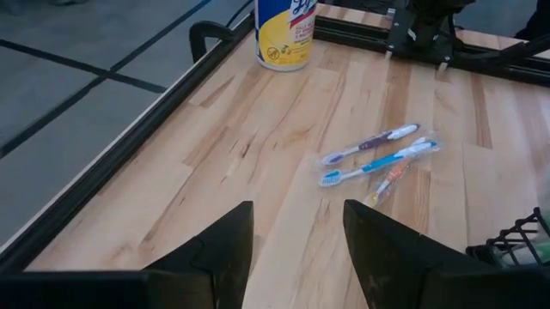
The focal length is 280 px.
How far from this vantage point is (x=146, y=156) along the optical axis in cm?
39.4

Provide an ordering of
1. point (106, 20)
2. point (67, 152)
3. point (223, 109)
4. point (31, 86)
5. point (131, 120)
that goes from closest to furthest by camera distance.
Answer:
point (223, 109) → point (67, 152) → point (131, 120) → point (31, 86) → point (106, 20)

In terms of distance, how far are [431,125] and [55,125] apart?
1973 mm

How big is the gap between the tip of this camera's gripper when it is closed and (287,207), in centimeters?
24.1

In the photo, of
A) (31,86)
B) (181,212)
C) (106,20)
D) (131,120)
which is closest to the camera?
(181,212)

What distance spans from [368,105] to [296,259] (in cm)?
29.8

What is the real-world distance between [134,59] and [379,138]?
2.190 metres

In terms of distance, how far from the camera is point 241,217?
86mm

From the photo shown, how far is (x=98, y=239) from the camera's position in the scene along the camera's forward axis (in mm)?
316

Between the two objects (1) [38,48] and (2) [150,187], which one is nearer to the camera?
(2) [150,187]

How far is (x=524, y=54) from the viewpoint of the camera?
49.8 centimetres

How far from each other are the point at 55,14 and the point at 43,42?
0.523 meters

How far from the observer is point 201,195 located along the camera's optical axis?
35.5cm

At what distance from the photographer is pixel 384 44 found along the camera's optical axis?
576 mm

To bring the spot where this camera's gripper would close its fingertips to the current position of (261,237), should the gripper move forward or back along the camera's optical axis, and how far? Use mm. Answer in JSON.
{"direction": "forward", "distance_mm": 212}

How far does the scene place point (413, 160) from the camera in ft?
1.310

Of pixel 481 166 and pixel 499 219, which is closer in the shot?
pixel 499 219

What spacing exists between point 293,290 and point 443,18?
1.781 feet

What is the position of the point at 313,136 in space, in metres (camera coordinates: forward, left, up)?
(0.427, -0.056, 0.033)

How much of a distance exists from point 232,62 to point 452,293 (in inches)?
21.94

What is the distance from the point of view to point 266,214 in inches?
13.43

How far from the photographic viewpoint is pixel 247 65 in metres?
0.544

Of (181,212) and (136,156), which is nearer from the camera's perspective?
(181,212)

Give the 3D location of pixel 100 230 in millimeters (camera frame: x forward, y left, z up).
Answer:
(322, 205, -86)

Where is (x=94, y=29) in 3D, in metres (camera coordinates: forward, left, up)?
(2.368, 1.565, 1.101)

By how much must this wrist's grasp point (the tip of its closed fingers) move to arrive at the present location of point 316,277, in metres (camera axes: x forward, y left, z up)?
(0.184, -0.032, -0.109)

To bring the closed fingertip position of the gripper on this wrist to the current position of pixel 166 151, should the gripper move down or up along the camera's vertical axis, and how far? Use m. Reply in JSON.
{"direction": "up", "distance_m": 0.027}
